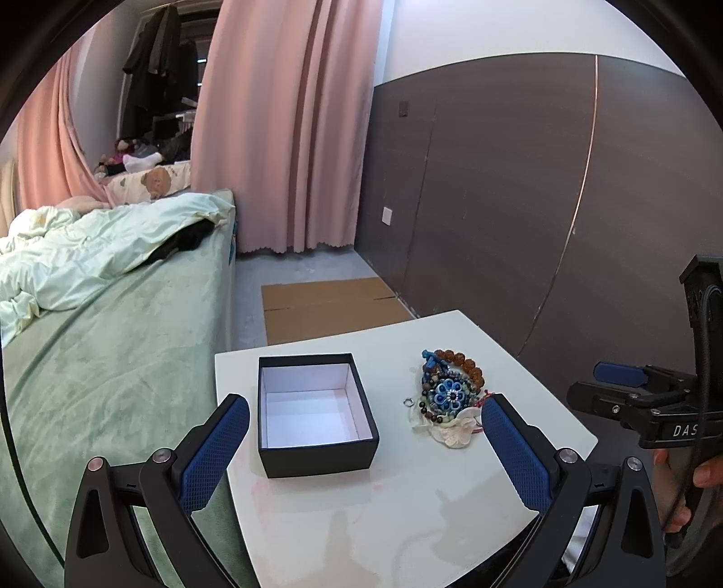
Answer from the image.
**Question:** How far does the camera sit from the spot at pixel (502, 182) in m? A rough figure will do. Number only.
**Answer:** 0.73

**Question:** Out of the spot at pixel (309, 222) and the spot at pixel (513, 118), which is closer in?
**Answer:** spot at pixel (513, 118)

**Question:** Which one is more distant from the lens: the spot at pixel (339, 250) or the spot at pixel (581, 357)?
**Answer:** spot at pixel (339, 250)

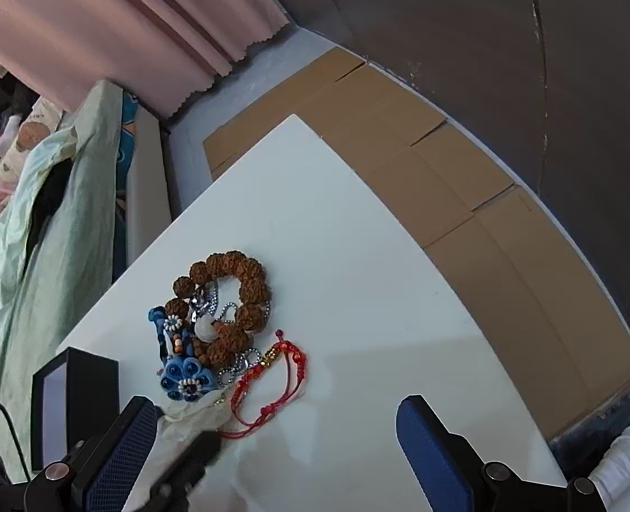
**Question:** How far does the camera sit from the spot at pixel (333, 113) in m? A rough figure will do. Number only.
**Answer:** 0.99

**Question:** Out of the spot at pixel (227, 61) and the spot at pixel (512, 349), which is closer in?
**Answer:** spot at pixel (512, 349)

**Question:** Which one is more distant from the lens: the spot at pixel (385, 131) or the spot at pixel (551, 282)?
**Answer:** spot at pixel (385, 131)

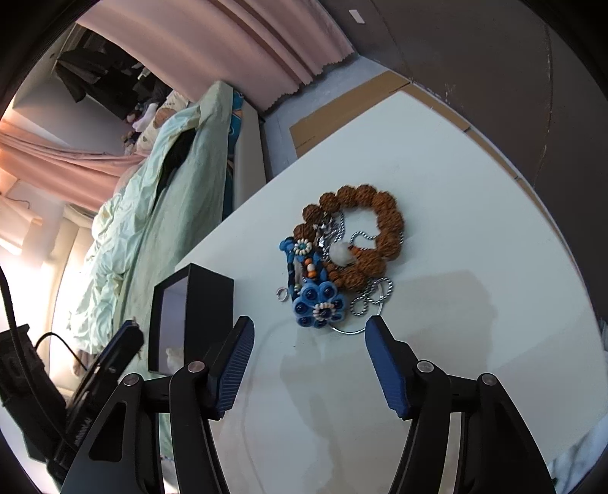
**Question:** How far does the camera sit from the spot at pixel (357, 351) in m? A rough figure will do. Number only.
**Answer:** 0.15

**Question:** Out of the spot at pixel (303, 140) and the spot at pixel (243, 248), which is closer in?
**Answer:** spot at pixel (243, 248)

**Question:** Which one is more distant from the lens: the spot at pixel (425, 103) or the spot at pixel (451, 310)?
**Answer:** spot at pixel (425, 103)

